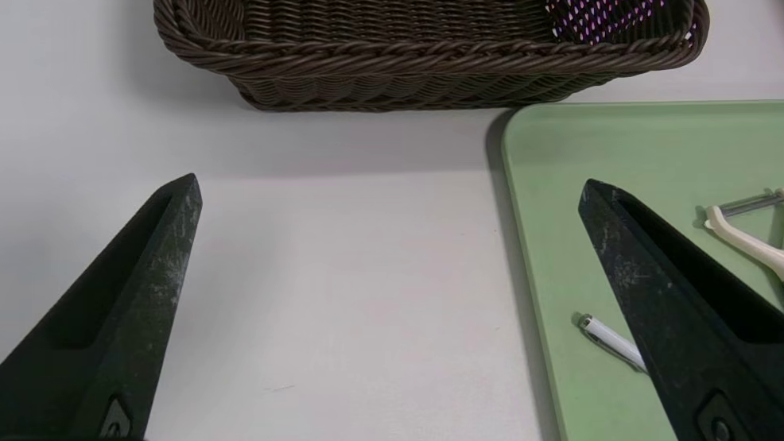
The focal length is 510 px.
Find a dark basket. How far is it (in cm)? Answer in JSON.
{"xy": [372, 15], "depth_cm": 37.2}
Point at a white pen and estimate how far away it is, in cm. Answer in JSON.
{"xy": [599, 333], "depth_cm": 29.5}
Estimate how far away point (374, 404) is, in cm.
28.1
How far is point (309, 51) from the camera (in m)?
0.25
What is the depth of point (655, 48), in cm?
26.8
